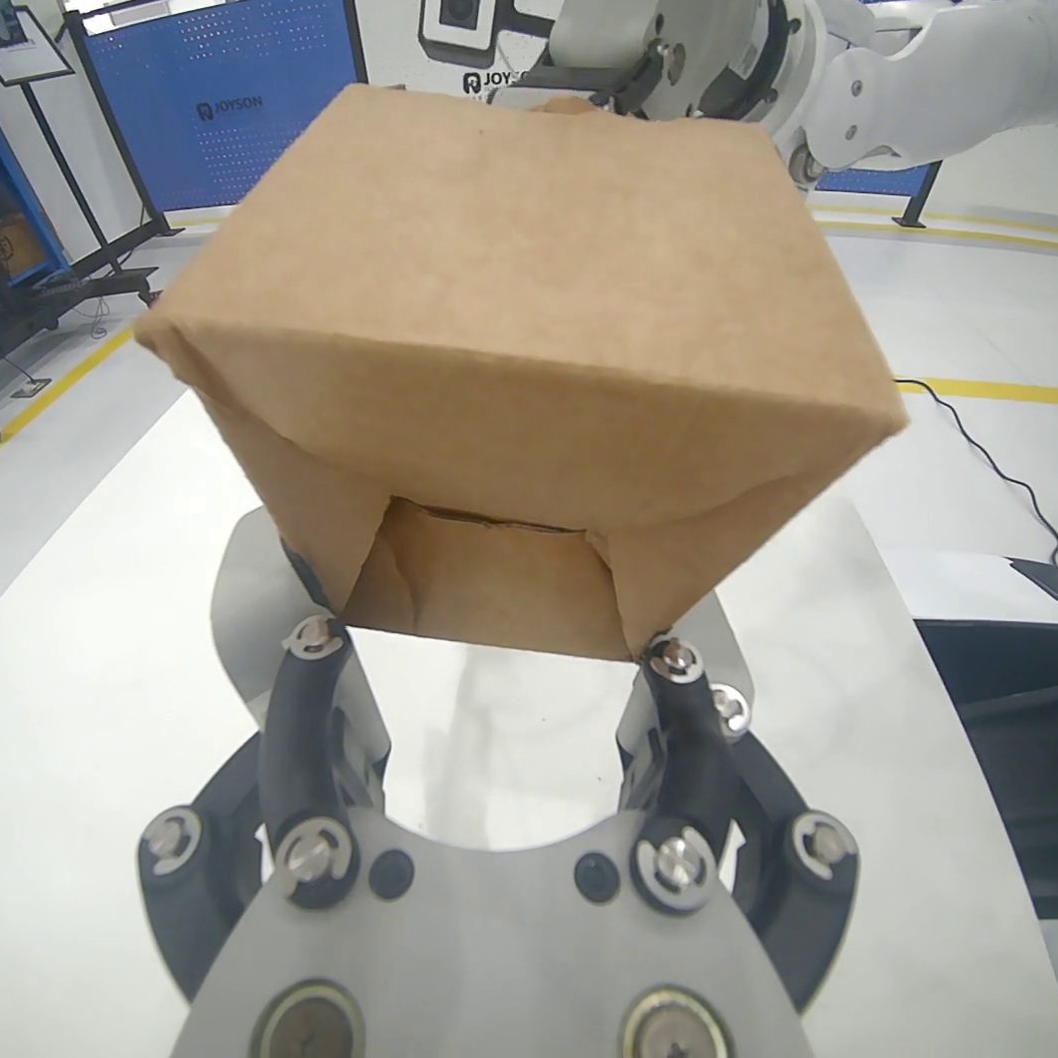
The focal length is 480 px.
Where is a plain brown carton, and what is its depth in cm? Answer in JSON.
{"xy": [523, 373], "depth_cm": 4.7}
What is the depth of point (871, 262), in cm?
207.6
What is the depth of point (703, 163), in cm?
6.8
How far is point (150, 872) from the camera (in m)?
0.065
